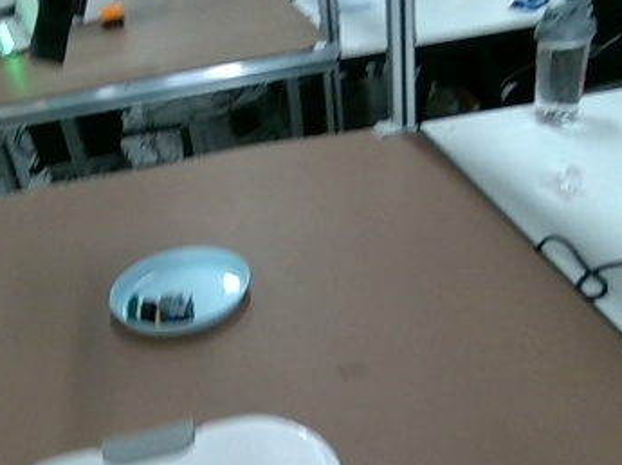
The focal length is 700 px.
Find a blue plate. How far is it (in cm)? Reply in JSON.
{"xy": [213, 276], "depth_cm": 94.3}
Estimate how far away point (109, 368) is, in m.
0.821
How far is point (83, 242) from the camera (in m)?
1.100
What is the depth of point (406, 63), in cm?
123.3
